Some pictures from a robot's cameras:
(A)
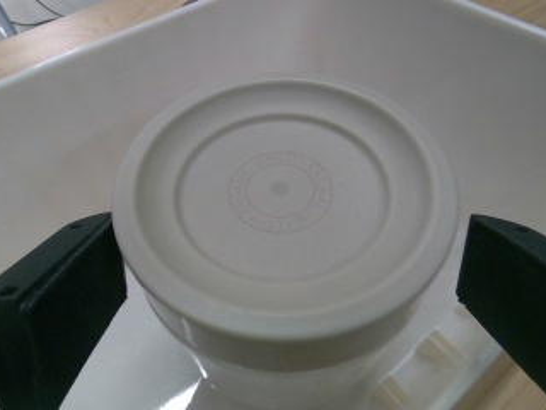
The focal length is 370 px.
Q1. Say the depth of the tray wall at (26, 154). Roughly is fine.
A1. Close to 0.12 m.

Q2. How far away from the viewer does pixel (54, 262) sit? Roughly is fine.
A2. Depth: 0.07 m.

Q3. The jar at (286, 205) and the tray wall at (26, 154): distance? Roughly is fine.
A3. Best guess: 0.10 m.

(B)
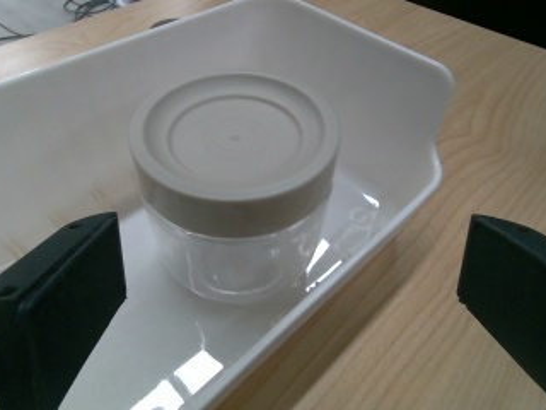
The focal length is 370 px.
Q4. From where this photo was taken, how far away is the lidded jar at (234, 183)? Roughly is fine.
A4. It's roughly 0.12 m from the lens.

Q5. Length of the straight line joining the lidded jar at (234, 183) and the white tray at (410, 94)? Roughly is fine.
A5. approx 0.12 m

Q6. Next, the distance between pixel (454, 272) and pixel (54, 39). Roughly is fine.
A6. Best guess: 0.40 m.

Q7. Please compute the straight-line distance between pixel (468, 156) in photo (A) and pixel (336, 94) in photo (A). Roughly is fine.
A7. Estimated: 0.08 m.

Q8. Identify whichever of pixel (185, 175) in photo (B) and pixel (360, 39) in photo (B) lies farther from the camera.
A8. Pixel (360, 39) in photo (B) is further.

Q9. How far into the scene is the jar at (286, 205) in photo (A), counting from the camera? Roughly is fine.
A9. Its depth is about 0.09 m.

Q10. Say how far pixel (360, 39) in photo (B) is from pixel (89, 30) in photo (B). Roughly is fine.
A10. I'd say 0.30 m.

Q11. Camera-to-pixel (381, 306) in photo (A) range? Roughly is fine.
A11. Somewhere near 0.07 m.

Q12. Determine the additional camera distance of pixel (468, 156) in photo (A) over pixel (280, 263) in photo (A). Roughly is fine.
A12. Around 0.08 m, I think.

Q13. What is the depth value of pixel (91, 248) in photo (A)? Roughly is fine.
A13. About 0.07 m from the camera.

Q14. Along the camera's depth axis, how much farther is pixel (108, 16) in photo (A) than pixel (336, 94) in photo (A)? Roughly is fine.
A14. It's 0.21 m farther away.

